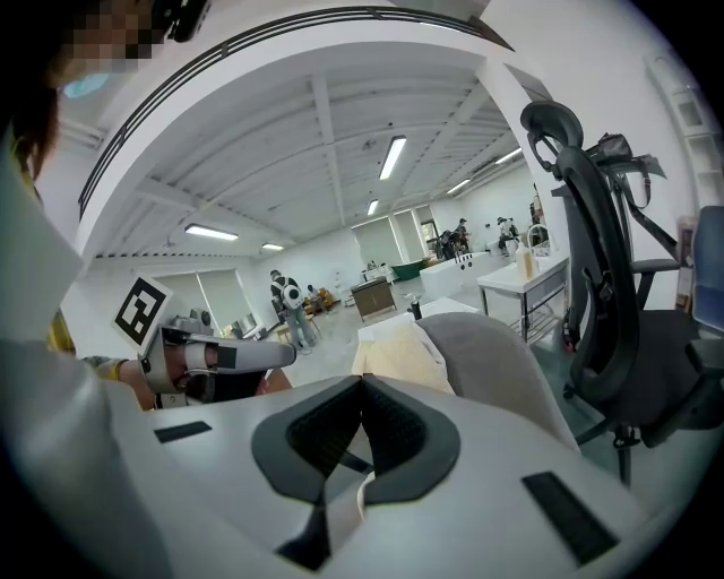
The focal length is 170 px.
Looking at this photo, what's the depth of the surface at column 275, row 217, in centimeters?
About 343.2 cm.
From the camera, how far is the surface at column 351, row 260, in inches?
About 189.7 in.
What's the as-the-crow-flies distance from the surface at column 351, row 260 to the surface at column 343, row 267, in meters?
About 0.298 m.
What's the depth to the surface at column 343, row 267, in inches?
About 189.7 in.
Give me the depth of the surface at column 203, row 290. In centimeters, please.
About 337.8 cm.
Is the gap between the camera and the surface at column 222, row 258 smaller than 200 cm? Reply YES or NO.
NO.
